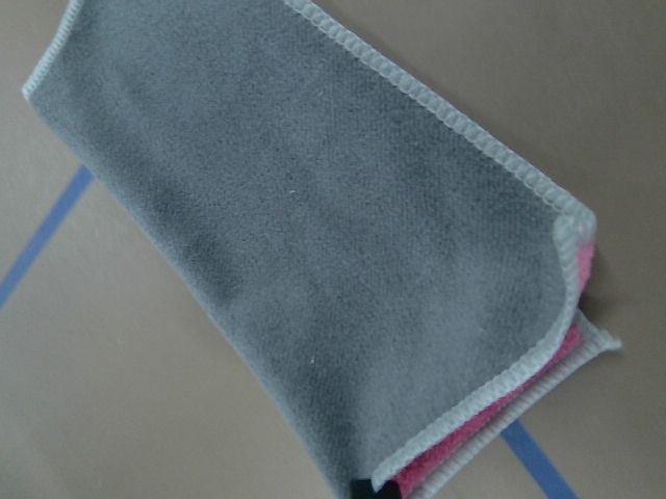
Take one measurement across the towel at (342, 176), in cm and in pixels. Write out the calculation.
Real size ~ 13.2 cm
Opposite edges: (192, 293), (443, 98)
Apparent size = sqrt((443 - 192)**2 + (293 - 98)**2) = 318 px
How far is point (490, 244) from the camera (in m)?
0.163
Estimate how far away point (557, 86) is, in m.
0.152
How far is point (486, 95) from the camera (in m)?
0.161
